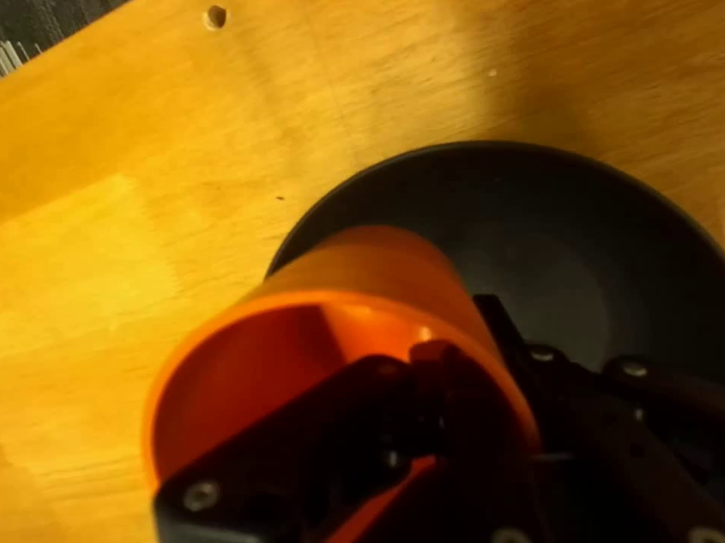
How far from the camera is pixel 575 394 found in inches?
4.10

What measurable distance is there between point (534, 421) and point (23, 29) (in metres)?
1.563

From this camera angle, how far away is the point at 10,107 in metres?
0.309

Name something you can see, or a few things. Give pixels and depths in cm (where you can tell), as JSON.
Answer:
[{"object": "orange cup", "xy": [333, 320]}, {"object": "black bowl", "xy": [650, 249], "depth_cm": 19.2}]

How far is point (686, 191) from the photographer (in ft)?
0.702

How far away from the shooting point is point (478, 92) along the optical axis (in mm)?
229

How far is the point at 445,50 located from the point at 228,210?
0.132 meters

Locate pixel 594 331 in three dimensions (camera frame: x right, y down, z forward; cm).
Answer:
(9.8, 2.5, 23.2)

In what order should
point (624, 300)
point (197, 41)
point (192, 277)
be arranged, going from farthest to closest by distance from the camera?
point (192, 277)
point (197, 41)
point (624, 300)

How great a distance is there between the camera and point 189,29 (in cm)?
26.1

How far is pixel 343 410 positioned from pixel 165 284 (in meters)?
0.237

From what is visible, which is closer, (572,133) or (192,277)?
(572,133)

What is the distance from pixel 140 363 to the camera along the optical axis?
1.114ft

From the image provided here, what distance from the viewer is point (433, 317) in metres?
0.106

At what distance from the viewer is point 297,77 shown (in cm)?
25.2

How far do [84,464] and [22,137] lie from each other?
0.723 ft

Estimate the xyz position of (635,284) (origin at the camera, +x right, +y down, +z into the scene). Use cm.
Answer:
(10.4, 0.5, 21.0)

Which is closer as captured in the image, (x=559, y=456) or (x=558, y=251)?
(x=559, y=456)
